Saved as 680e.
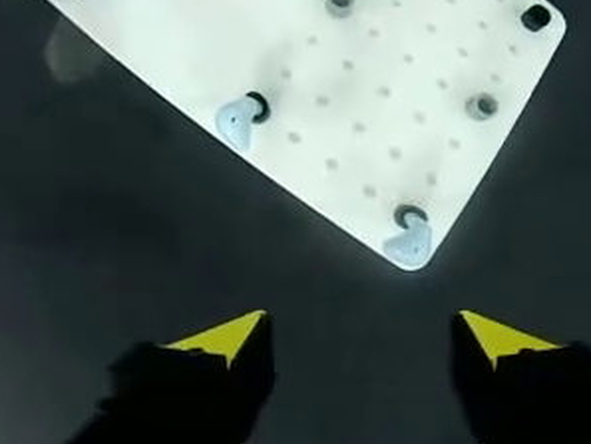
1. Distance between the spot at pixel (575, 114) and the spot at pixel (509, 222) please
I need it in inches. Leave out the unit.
2.8
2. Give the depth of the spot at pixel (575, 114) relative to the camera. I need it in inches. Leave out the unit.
7.1
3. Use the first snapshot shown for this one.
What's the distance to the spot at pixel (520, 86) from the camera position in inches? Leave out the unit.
6.9
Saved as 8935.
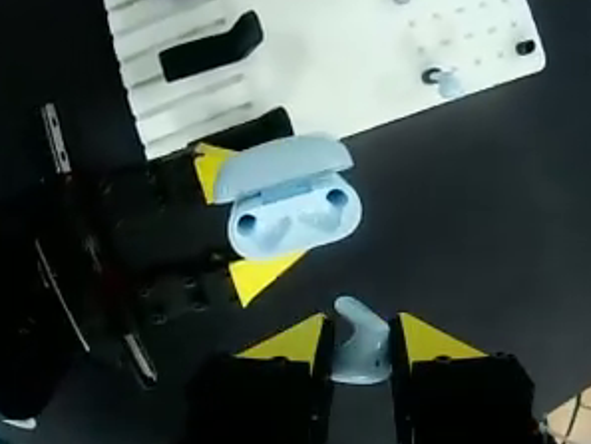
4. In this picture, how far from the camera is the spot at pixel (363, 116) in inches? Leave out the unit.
10.6
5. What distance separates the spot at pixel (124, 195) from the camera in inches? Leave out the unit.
6.2
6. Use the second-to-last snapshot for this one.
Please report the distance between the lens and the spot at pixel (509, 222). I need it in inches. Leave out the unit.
7.3
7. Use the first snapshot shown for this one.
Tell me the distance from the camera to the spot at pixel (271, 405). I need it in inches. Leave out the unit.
7.7
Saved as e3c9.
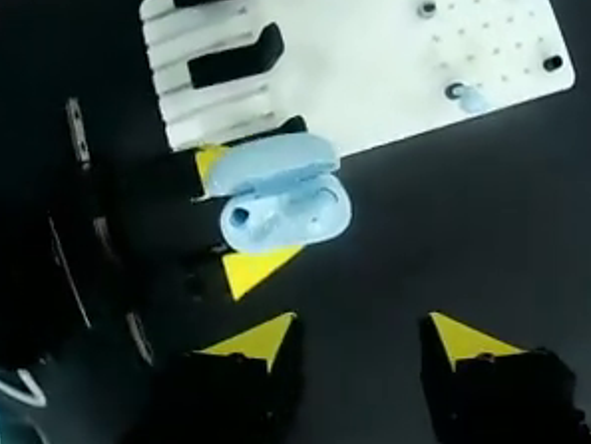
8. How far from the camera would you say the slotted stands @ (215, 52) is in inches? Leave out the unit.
9.9
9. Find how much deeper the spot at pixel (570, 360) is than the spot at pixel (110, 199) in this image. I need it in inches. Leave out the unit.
4.5
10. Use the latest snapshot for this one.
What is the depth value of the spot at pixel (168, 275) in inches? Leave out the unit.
7.3
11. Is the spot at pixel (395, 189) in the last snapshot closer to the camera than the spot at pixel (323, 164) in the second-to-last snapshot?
no
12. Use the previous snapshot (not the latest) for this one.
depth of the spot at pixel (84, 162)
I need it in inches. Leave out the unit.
10.9
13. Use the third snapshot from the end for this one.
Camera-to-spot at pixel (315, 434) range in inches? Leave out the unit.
7.8
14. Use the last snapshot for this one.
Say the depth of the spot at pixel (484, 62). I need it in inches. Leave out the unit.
9.9
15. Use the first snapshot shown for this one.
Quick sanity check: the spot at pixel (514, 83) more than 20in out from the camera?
no
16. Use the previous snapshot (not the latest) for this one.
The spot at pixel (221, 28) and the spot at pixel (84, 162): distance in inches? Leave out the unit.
5.3
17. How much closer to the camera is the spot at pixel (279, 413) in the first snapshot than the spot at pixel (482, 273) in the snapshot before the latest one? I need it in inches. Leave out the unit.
4.2
